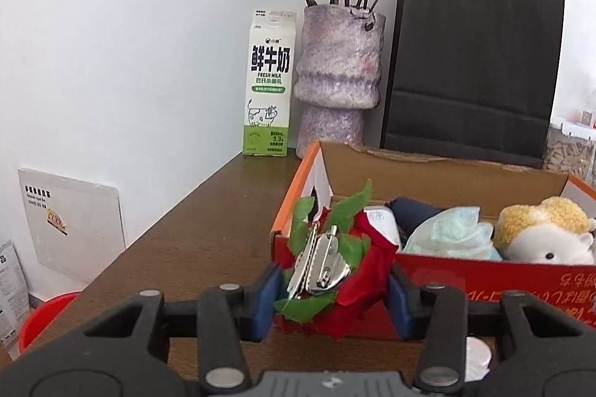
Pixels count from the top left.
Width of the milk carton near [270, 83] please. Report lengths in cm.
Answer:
6.9 centimetres.
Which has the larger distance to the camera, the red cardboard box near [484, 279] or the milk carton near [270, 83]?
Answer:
The milk carton.
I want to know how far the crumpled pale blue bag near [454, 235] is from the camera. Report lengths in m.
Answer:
0.209 metres.
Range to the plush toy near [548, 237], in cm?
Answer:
25.6 centimetres.
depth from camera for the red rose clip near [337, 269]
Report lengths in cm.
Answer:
13.5 centimetres.
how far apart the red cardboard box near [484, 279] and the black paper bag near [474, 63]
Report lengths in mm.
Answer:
389 millimetres.
